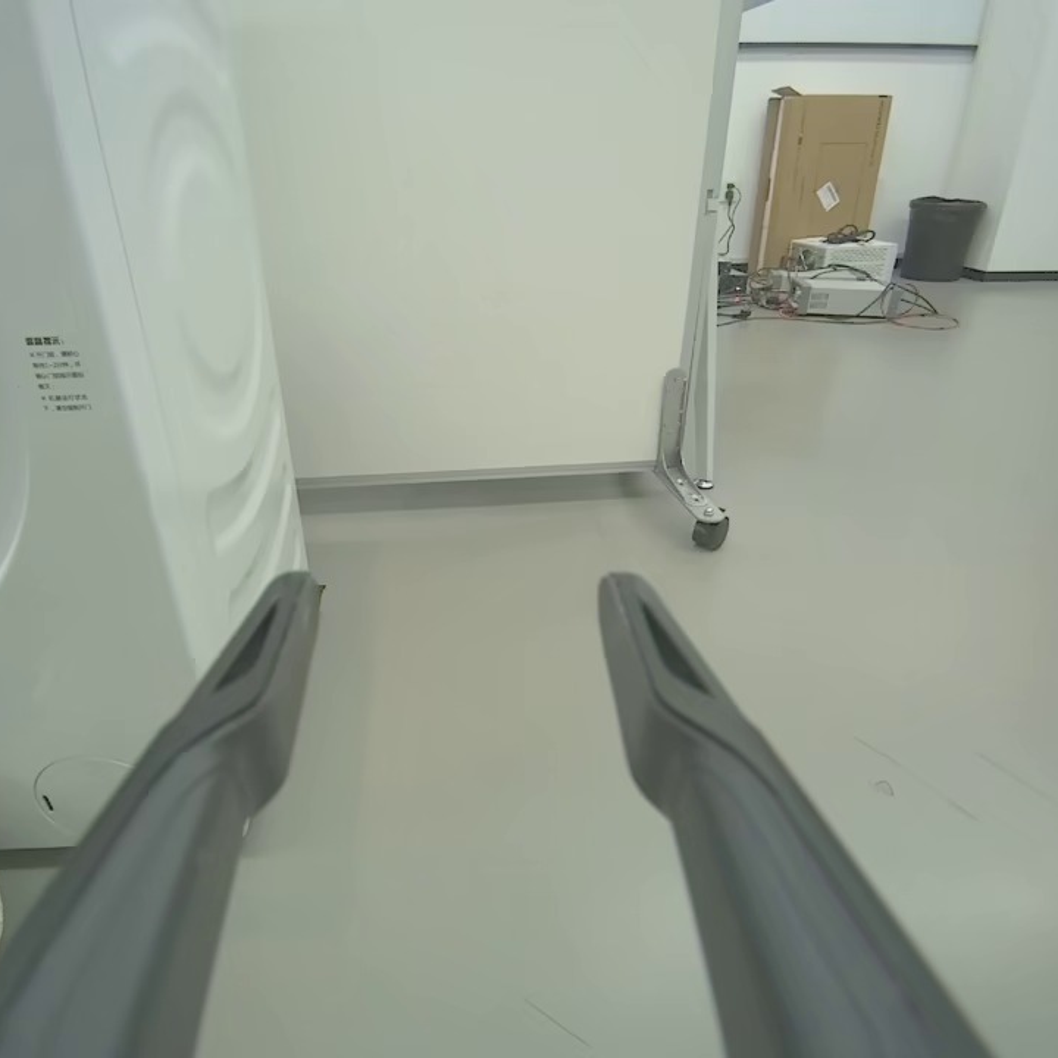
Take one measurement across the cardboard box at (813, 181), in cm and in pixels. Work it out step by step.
Physical size ≈ 45.9 cm
Opposite edges: (760, 174), (875, 189)
Size in pixels = √((875 − 760)² + (189 − 174)²) = 116 px
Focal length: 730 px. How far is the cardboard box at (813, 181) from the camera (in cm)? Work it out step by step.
Depth = focal length × physical size ÷ size in pixels = 730 × 45.9 ÷ 116 = 288.9 cm
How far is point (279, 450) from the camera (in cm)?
84.1
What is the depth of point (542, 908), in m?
0.577
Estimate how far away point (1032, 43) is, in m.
2.280
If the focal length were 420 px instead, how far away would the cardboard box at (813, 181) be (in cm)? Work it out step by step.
Depth = focal length × physical size ÷ size in pixels = 420 × 45.9 ÷ 116 = 166.2 cm
